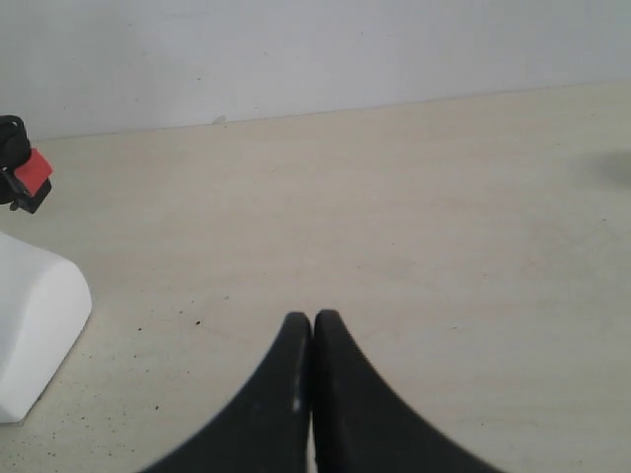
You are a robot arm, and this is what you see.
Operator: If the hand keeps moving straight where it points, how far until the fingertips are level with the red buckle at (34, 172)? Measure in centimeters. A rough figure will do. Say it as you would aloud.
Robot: Twenty-one centimetres
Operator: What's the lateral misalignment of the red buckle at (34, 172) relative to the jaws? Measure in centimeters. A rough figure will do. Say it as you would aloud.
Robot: Left by eighteen centimetres
